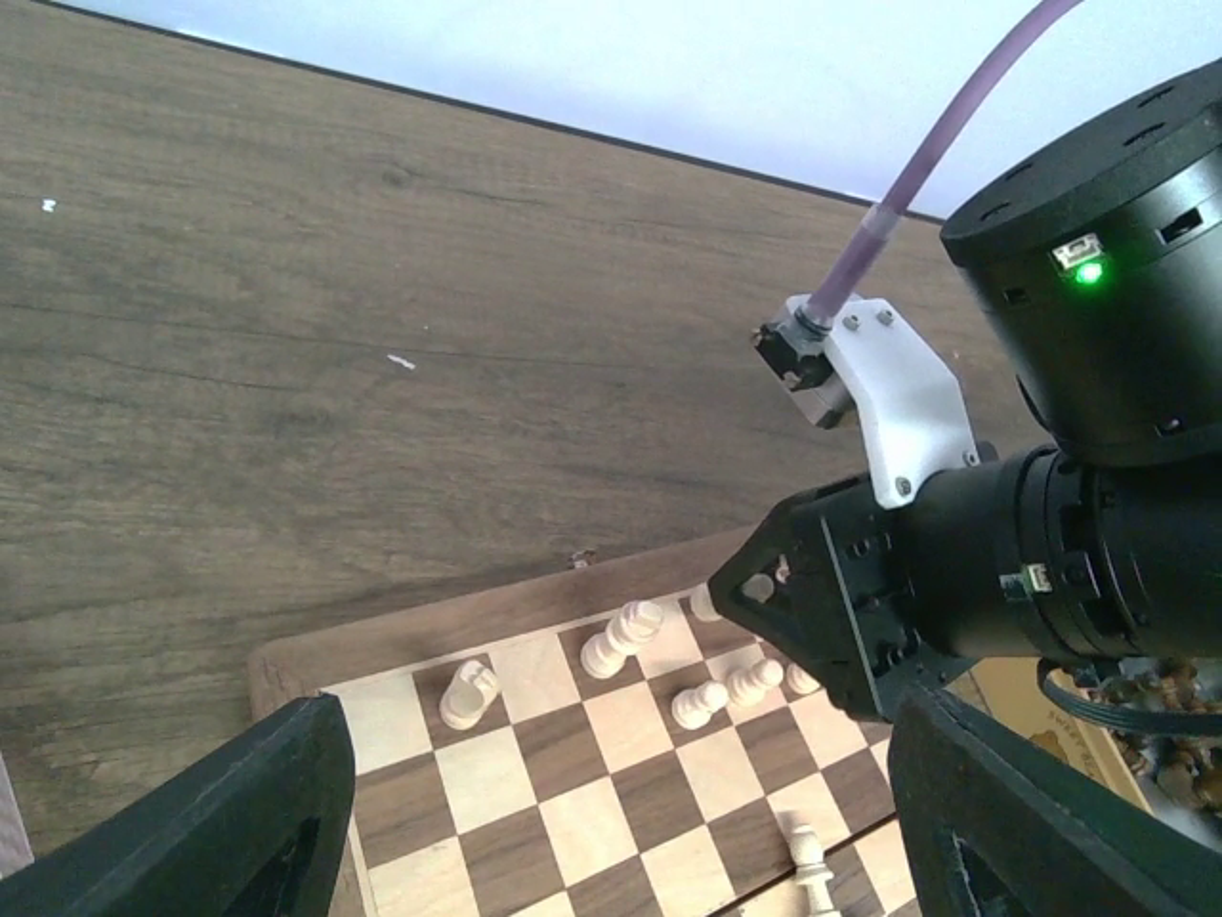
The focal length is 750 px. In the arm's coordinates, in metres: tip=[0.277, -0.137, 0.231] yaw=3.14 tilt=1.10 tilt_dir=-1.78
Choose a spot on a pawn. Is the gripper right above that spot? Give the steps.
Pawn: pixel (694, 705)
Where the gripper would land: (409, 898)
Error right in the image ≈ 0.101 m
Error up in the image ≈ 0.070 m
Image right, in the arm's axes = (cos(yaw), sin(yaw)) = (cos(3.14), sin(3.14)) = (-1.000, 0.002)
Image up, in the arm's axes = (-sin(yaw), cos(yaw)) = (-0.002, -1.000)
Move = error right * image right + error up * image up = 0.101 * (-1.000, 0.002) + 0.070 * (-0.002, -1.000) = (-0.101, -0.070) m
Target = tip + move = (0.277, -0.137) + (-0.101, -0.070) = (0.176, -0.207) m
Distance to move = sqrt((-0.101)^2 + (-0.070)^2) = 0.123 m
Lined up (within 0.02 m)? 0.123 >= 0.02, so no
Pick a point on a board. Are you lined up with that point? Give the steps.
Board: pixel (579, 807)
Where the gripper would land: (409, 898)
Error right in the image ≈ 0.058 m
Error up in the image ≈ 0.032 m
Image right, in the arm's axes = (cos(yaw), sin(yaw)) = (cos(3.14), sin(3.14)) = (-1.000, 0.002)
Image up, in the arm's axes = (-sin(yaw), cos(yaw)) = (-0.002, -1.000)
Move = error right * image right + error up * image up = 0.058 * (-1.000, 0.002) + 0.032 * (-0.002, -1.000) = (-0.058, -0.032) m
Target = tip + move = (0.277, -0.137) + (-0.058, -0.032) = (0.219, -0.169) m
Distance to move = sqrt((-0.058)^2 + (-0.032)^2) = 0.066 m
Lined up (within 0.02 m)? 0.066 >= 0.02, so no
